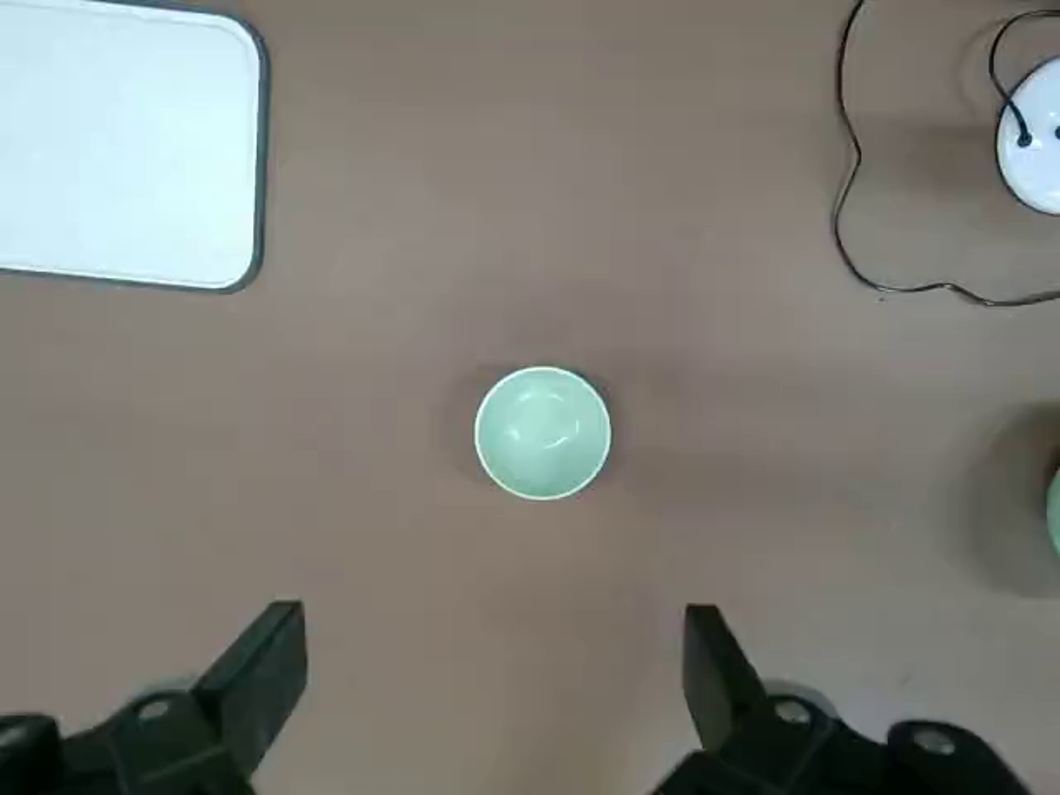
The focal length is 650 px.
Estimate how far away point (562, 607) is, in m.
0.65
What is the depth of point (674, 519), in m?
0.63
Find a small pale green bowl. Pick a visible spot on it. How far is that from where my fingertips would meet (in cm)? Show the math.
Where the fingertips would meet: pixel (498, 615), depth ≈ 15.6 cm
Small pale green bowl: pixel (542, 423), depth ≈ 60.6 cm
Forward = object depth − fingertip depth = 60.6 − 15.6 = 45.0 cm
Right of the fingertips ≈ 1.7 cm
Down from the fingertips ≈ -3.5 cm
Straight-line distance = √(forward² + right² + down²) = √(45.0² + 1.7² + (-3.5)²) = 45.2 cm
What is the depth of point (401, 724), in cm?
66.8
